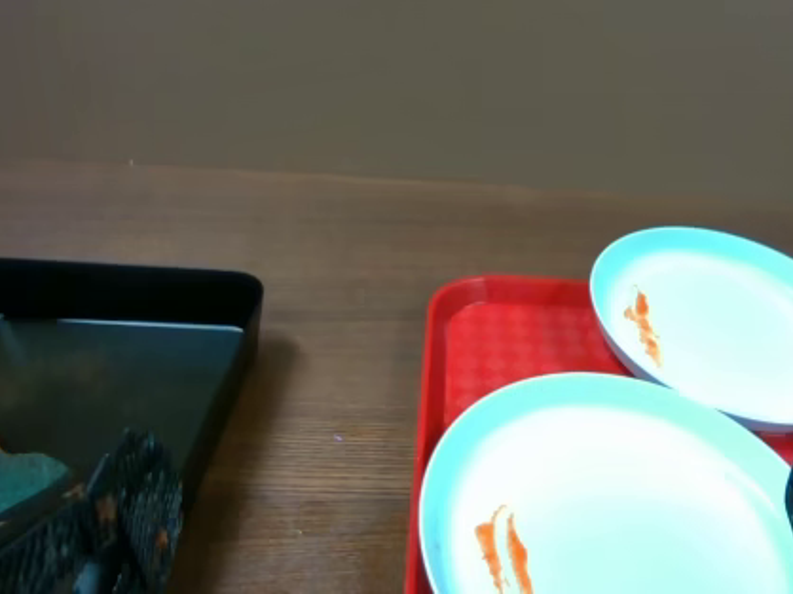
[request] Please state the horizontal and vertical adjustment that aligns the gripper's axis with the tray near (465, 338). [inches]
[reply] left 0.5, then down 6.0
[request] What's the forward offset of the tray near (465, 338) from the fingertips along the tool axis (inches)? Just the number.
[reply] 10.3
